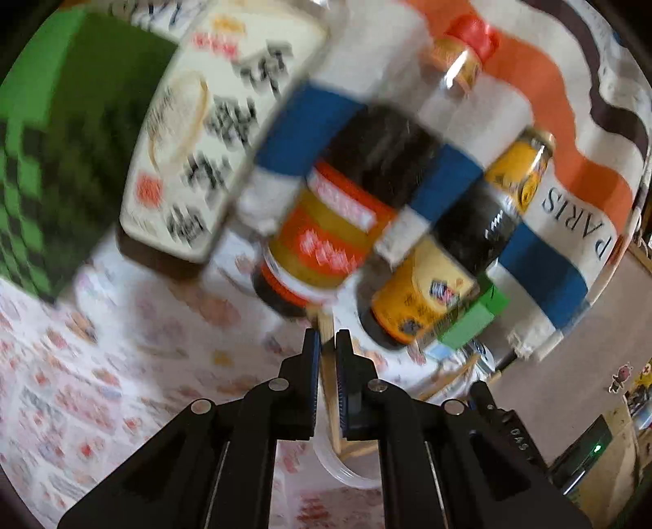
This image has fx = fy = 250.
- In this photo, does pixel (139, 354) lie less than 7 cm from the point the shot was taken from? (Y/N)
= N.
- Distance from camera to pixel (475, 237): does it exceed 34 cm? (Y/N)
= N.
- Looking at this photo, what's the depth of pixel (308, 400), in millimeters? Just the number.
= 77
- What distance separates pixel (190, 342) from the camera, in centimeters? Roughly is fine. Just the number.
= 13
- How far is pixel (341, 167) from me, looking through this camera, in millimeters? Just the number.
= 129
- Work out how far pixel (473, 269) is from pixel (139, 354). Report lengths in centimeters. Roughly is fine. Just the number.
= 25
